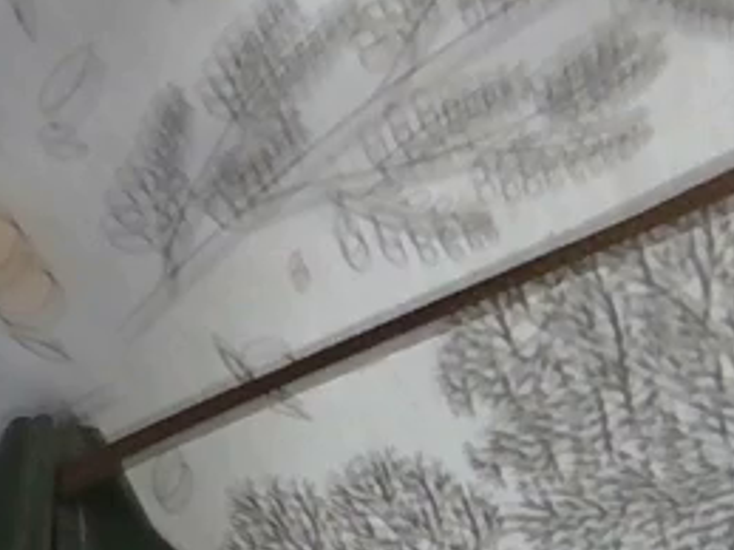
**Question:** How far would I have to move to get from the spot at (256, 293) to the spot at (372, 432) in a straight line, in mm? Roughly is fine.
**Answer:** Looks like 22 millimeters.

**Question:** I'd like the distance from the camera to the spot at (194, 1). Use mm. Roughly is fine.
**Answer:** Somewhere near 128 millimeters.

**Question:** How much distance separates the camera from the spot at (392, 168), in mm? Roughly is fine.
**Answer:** 135 millimeters.

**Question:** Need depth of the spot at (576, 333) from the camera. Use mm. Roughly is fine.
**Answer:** About 142 millimeters from the camera.

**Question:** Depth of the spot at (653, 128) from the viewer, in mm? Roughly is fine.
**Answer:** The spot at (653, 128) sits about 134 millimeters away.

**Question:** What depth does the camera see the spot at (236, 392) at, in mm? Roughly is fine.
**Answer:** Roughly 144 millimeters.

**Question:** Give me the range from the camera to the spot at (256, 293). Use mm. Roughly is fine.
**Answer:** Somewhere near 140 millimeters.

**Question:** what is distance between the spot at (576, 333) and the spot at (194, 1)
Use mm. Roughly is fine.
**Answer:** Around 55 millimeters, point to point.

